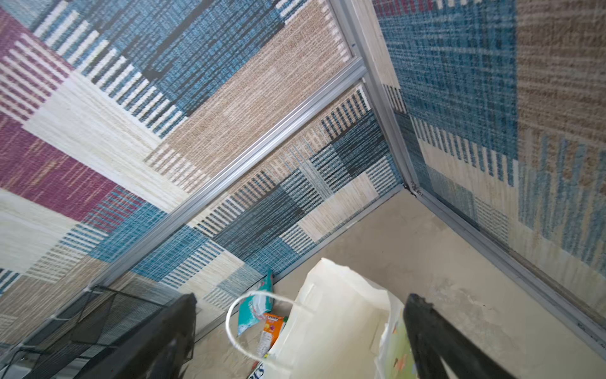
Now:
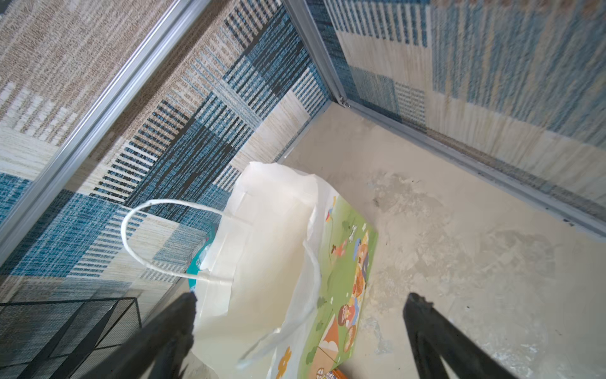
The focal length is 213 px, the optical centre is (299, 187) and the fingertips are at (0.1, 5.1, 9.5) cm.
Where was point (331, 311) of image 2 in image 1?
out of view
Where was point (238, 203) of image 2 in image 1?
[307, 293]
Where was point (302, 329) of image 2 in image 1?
out of view
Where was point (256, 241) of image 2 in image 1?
[315, 331]
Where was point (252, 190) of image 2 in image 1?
[319, 281]
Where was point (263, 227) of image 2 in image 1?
[323, 317]
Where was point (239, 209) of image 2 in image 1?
[307, 299]
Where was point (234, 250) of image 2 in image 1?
[297, 339]
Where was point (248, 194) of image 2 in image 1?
[316, 285]
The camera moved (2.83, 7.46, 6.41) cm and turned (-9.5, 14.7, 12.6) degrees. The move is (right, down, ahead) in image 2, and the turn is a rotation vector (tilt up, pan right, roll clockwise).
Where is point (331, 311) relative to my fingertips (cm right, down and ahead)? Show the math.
Match in image 1: out of view, so can't triangulate
Depth ≈ 27.9 cm
Right of the camera ≈ 4.2 cm
Down from the camera ≈ 15.1 cm
From the fingertips = (right, down, depth) − fingertips = (4.2, 15.1, 27.9) − (0.1, 5.1, 9.5) = (4.1, 10.0, 18.4) cm
Between the fingers? no
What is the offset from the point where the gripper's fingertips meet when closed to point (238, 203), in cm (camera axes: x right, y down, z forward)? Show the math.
Match in image 1: (307, 293)
Lens distortion: small, but non-square pixels can throw off triangulation
Depth ≈ 27.8 cm
Right of the camera ≈ -8.0 cm
Down from the camera ≈ 1.9 cm
From the fingertips = (right, down, depth) − fingertips = (-8.0, 1.9, 27.8) − (0.1, 5.1, 9.5) = (-8.1, -3.2, 18.3) cm
Between the fingers? no
